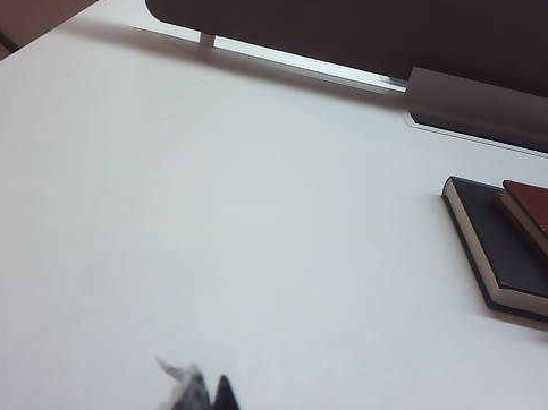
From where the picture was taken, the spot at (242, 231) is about 40.3cm away.
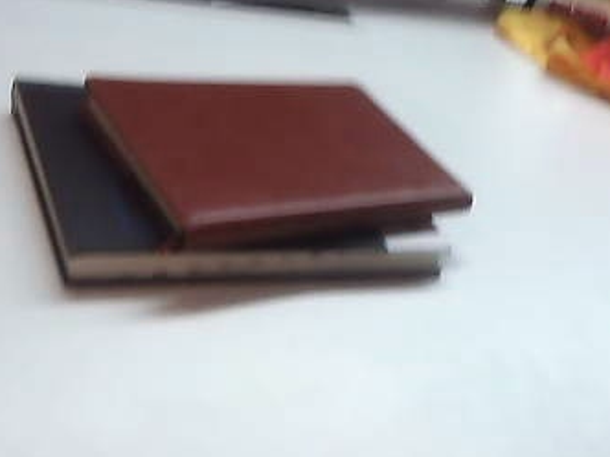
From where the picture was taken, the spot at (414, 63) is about 85.1cm away.
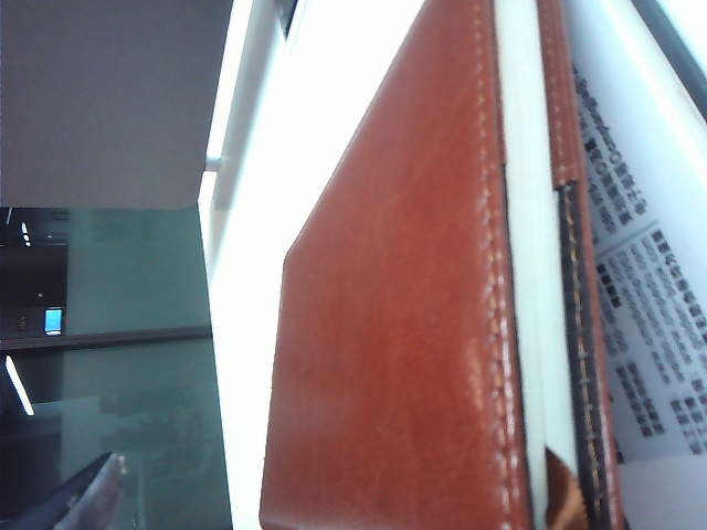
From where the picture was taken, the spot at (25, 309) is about 274.5cm away.
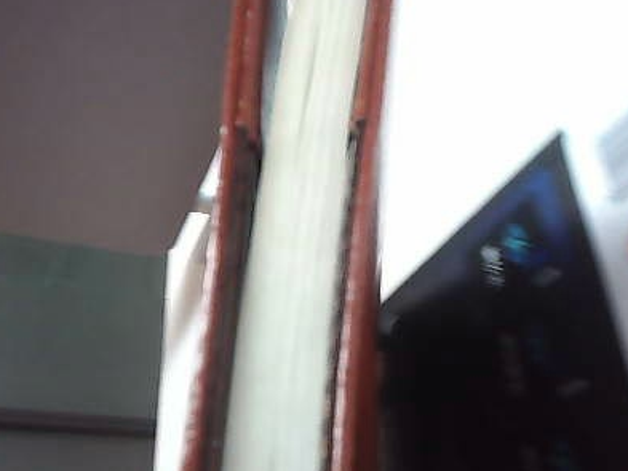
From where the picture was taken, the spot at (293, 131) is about 9.4cm away.
